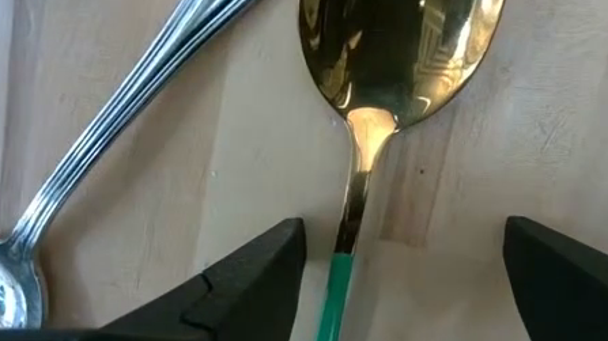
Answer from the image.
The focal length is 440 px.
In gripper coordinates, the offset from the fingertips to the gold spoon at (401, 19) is 0 cm to the left, 5 cm up and 0 cm forward.
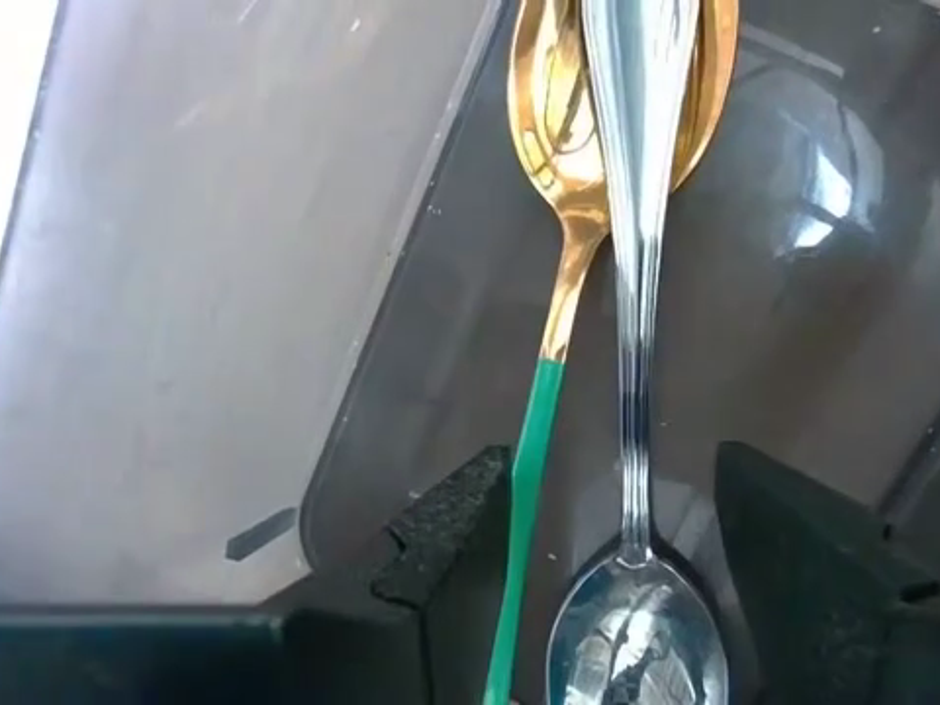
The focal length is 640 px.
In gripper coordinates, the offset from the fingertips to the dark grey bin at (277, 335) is 8 cm to the left, 1 cm up and 5 cm forward.
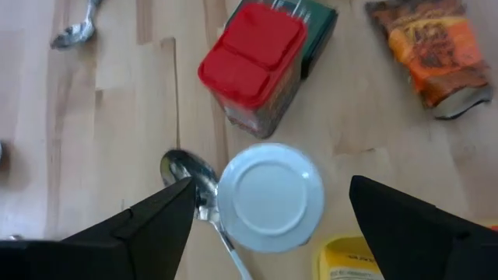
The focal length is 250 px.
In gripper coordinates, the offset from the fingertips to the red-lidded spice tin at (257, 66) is 1 cm to the left, 5 cm up and 6 cm forward.
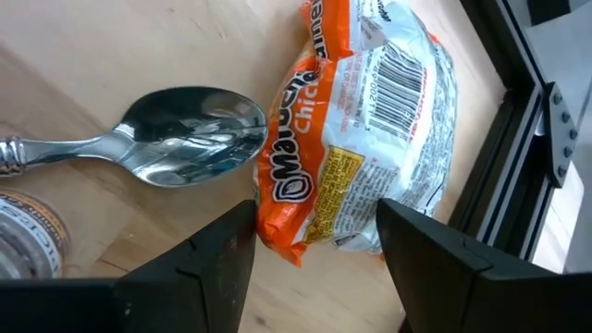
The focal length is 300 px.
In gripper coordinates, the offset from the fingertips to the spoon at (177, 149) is 5 cm to the left, 3 cm up and 0 cm back.
